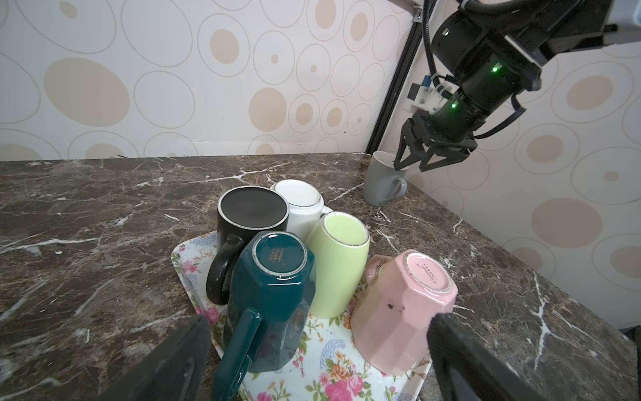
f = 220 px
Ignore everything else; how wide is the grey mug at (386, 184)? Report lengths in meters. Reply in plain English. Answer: A gripper closing on the grey mug at (386, 184) needs an opening of about 0.091 metres.
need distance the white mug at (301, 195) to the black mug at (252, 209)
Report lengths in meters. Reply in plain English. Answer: From the white mug at (301, 195) to the black mug at (252, 209) it is 0.090 metres.
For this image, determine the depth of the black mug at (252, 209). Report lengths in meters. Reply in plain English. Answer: Seen from the camera, the black mug at (252, 209) lies at a depth of 0.251 metres.
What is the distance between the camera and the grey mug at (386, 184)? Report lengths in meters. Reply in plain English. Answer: The camera sees the grey mug at (386, 184) at a depth of 0.486 metres.
